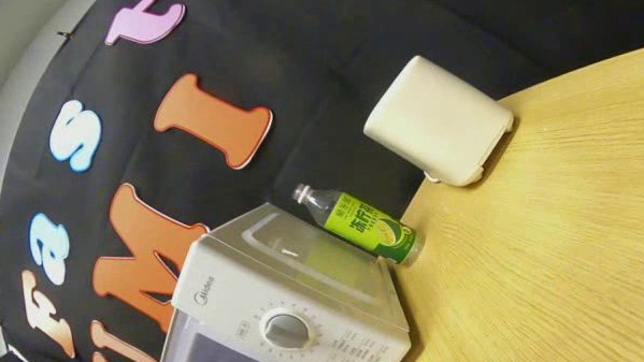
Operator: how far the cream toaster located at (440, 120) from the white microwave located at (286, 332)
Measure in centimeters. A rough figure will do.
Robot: approx 30cm
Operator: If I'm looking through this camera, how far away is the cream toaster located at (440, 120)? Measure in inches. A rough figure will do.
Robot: About 15in.
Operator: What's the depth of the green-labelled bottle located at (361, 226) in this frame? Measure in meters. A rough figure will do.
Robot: Maybe 0.47m.
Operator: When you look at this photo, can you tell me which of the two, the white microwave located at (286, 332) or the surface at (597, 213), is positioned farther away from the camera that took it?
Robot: The farther one is the white microwave located at (286, 332).
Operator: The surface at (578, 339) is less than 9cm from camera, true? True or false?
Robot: False
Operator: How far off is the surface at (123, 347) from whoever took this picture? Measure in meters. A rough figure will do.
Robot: Maybe 0.79m.
